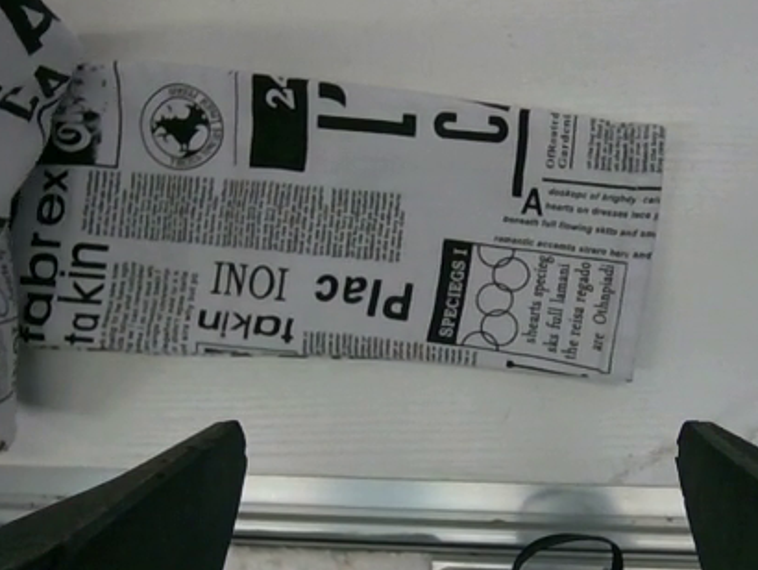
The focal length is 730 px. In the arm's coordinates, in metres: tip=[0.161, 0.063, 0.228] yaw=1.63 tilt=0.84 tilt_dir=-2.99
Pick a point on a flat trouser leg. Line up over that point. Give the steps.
Flat trouser leg: pixel (365, 258)
Going straight down, the gripper lands at: (509, 370)
Error right in the picture ≈ -0.075 m
Error up in the picture ≈ 0.062 m
Picture right, in the arm's axes = (cos(yaw), sin(yaw)) = (cos(1.63), sin(1.63)) = (-0.059, 0.998)
Picture up, in the arm's axes = (-sin(yaw), cos(yaw)) = (-0.998, -0.059)
Move = error right × picture right + error up × picture up = -0.075 × (-0.059, 0.998) + 0.062 × (-0.998, -0.059) = (-0.057, -0.079) m
Target = tip + move = (0.161, 0.063) + (-0.057, -0.079) = (0.104, -0.016) m
Distance to move = √((-0.057)² + (-0.079)²) = 0.097 m
Already lined up (within 0.02 m)? 0.097 ≥ 0.02, so no
